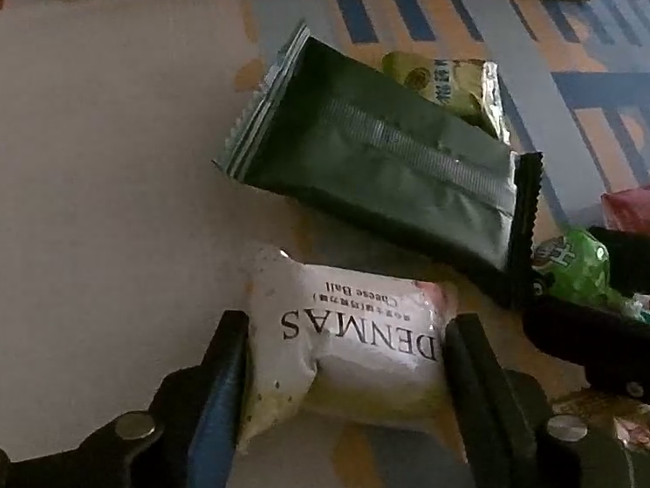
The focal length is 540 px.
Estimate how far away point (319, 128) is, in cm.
13.3
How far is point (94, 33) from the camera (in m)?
0.154
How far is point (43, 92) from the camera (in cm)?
14.1
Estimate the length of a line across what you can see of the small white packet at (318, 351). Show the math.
True size ~ 4.0 cm
Opposite edges: (251, 347), (441, 360)
Apparent size = sqrt((441 - 251)**2 + (360 - 347)**2) = 190 px
